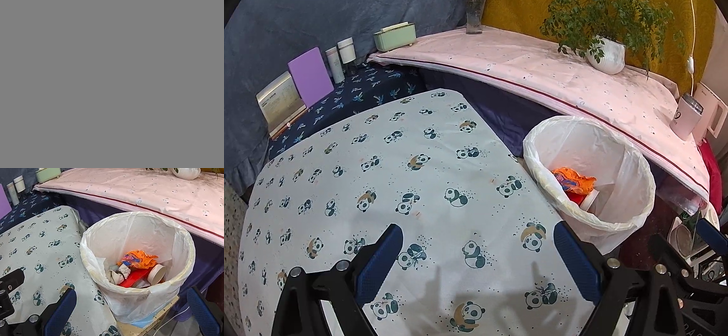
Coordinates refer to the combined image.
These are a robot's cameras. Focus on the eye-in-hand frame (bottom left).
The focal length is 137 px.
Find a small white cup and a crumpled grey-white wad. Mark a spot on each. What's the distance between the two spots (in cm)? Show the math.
Small white cup: at (157, 273), depth ≈ 39.4 cm
Crumpled grey-white wad: at (117, 275), depth ≈ 36.7 cm
Gap in the image plane ≈ 11.3 cm
Depth gap = 39.4 − 36.7 = 2.7 cm
Total distance = √(gap in the image plane² + depth gap²) = √(11.3² + 2.7²) = 11.6 cm
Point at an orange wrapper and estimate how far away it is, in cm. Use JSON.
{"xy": [142, 259], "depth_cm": 40.3}
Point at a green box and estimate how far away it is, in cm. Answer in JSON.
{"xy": [47, 172], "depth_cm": 72.3}
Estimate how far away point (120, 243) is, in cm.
42.5
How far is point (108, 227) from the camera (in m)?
0.37
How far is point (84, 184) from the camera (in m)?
0.52
